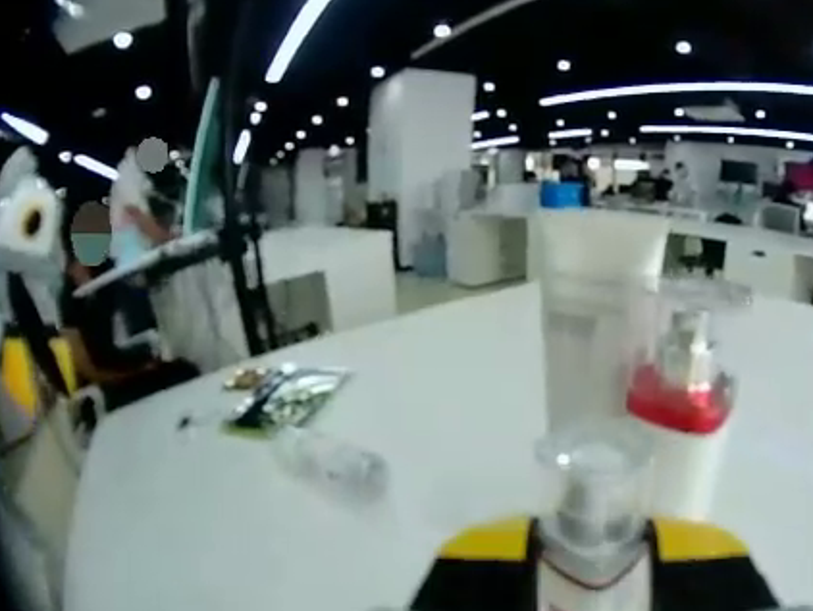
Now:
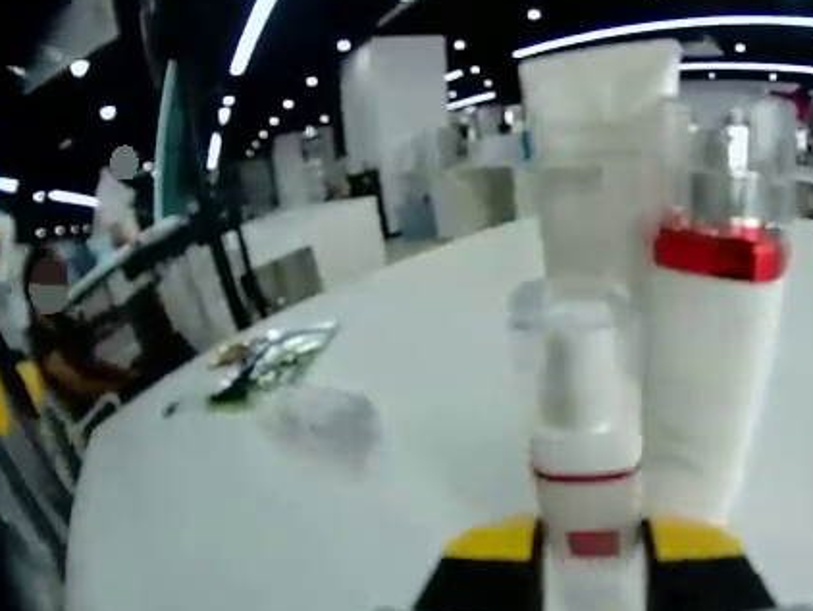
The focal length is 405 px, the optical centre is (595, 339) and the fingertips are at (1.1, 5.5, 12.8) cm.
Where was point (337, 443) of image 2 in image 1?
[350, 488]
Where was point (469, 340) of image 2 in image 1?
[473, 407]
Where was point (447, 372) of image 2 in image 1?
[453, 437]
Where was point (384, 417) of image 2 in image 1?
[394, 469]
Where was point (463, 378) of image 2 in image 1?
[466, 444]
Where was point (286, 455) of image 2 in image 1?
[299, 491]
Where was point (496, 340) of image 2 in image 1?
[502, 404]
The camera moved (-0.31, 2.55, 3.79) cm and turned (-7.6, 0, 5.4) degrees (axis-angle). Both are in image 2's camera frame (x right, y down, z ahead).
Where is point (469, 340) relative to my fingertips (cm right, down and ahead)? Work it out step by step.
In image 1: (473, 407)
Lens distortion: too large to triangulate
Estimated depth ≈ 34.5 cm
Right of the camera ≈ -11.1 cm
Down from the camera ≈ 0.0 cm
Offset = (right, down, depth) - fingertips = (-11.1, 0.0, 34.5) - (1.1, 5.5, 12.8) = (-12.2, -5.5, 21.7) cm
Would closing now pinch that exact spot? no
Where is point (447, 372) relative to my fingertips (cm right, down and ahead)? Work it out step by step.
In image 1: (453, 437)
Lens distortion: too large to triangulate
Estimated depth ≈ 29.7 cm
Right of the camera ≈ -11.4 cm
Down from the camera ≈ 2.5 cm
Offset = (right, down, depth) - fingertips = (-11.4, 2.5, 29.7) - (1.1, 5.5, 12.8) = (-12.5, -3.0, 16.9) cm
Would closing now pinch that exact spot? no
